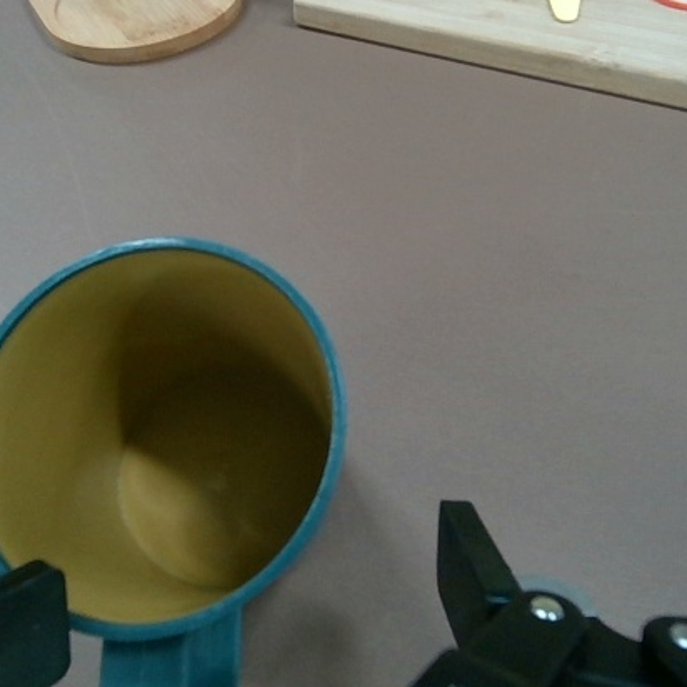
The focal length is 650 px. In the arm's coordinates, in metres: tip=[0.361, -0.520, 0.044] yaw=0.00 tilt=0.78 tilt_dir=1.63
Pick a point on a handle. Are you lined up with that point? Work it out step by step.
Handle: at (202, 657)
Spot straight below the gripper: (270, 594)
Error right in the picture ≈ -0.009 m
Error up in the picture ≈ -0.028 m
Picture right, in the arm's axes = (cos(yaw), sin(yaw)) = (cos(0.00), sin(0.00)) = (1.000, 0.000)
Picture up, in the arm's axes = (-sin(yaw), cos(yaw)) = (0.000, 1.000)
Move = error right × picture right + error up × picture up = -0.009 × (1.000, 0.000) + (-0.028) × (0.000, 1.000) = (-0.009, -0.028) m
Target = tip + move = (0.361, -0.520) + (-0.009, -0.028) = (0.352, -0.548) m
Distance to move = √((-0.009)² + (-0.028)²) = 0.029 m
Lined up (within 0.02 m)? 0.029 ≥ 0.02, so no
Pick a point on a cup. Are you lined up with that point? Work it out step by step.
Cup: at (149, 437)
Spot straight below the gripper: (270, 594)
Error right in the picture ≈ -0.044 m
Error up in the picture ≈ 0.054 m
Picture right, in the arm's axes = (cos(yaw), sin(yaw)) = (cos(0.00), sin(0.00)) = (1.000, 0.000)
Picture up, in the arm's axes = (-sin(yaw), cos(yaw)) = (0.000, 1.000)
Move = error right × picture right + error up × picture up = -0.044 × (1.000, 0.000) + 0.054 × (0.000, 1.000) = (-0.044, 0.054) m
Target = tip + move = (0.361, -0.520) + (-0.044, 0.054) = (0.317, -0.466) m
Distance to move = √((-0.044)² + 0.054²) = 0.070 m
Lined up (within 0.02 m)? 0.070 ≥ 0.02, so no
